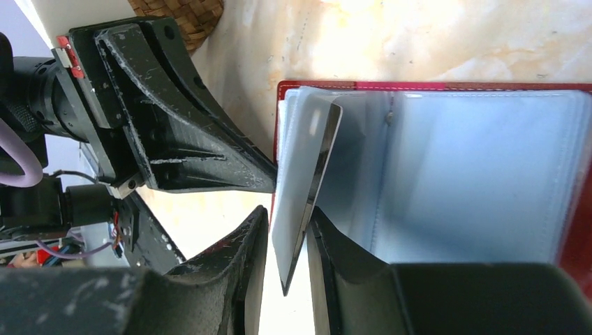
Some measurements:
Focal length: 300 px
Suppose a robot drags the wicker basket at pixel (196, 14) a little to the left. Relative to the image, is that away from the centre or toward the centre?

away from the centre

Is the red card holder at pixel (576, 250)'s pixel x-coordinate less than half the image width?

no

Suppose the wicker basket at pixel (196, 14) gets bumped rightward in the photo. Does that move it toward the centre?

yes

